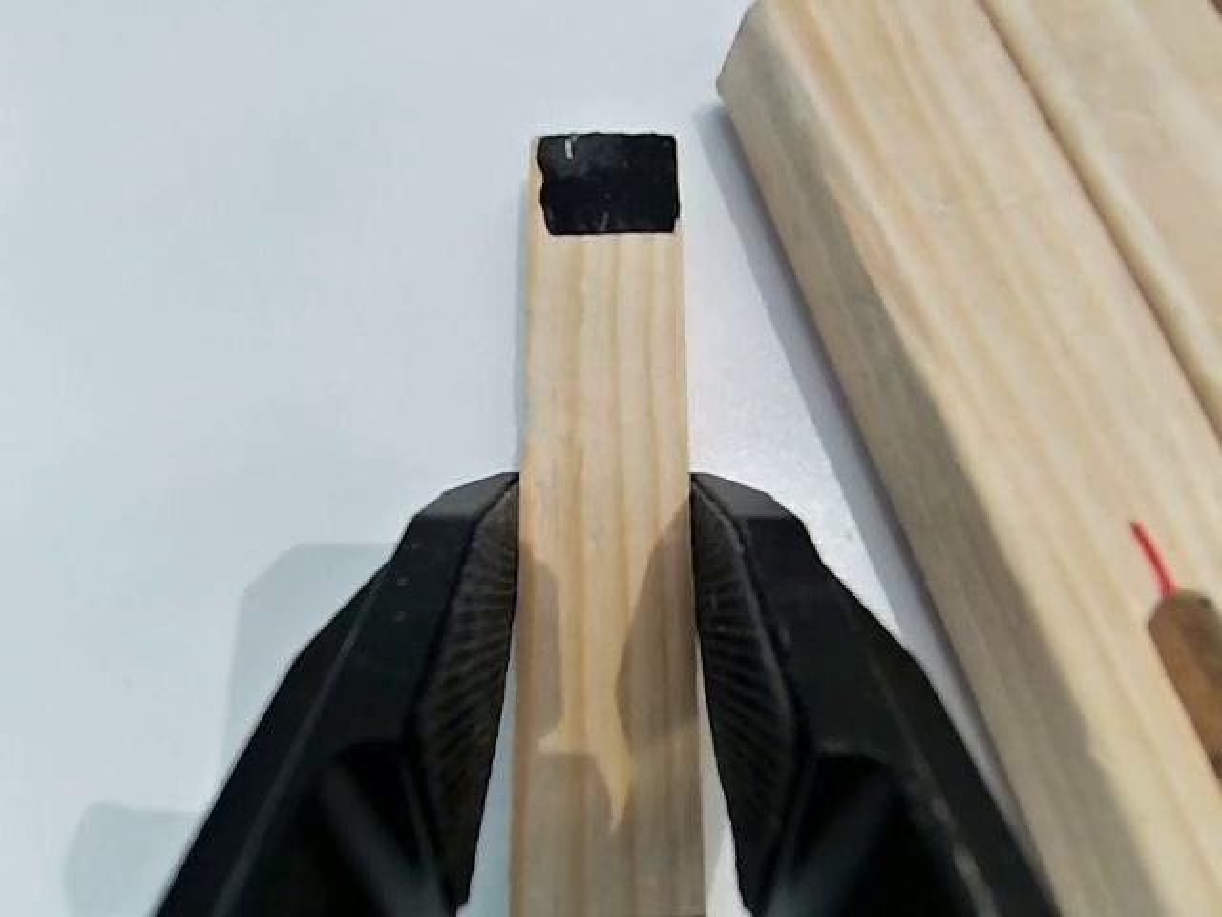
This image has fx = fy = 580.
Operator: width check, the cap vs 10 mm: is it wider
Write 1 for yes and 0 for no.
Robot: 1
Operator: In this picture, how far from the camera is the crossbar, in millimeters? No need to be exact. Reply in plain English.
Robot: The camera is separated from the crossbar by 98 mm.
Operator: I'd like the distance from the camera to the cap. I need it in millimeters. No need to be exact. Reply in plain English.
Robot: The distance between the camera and the cap comes out to 105 mm.
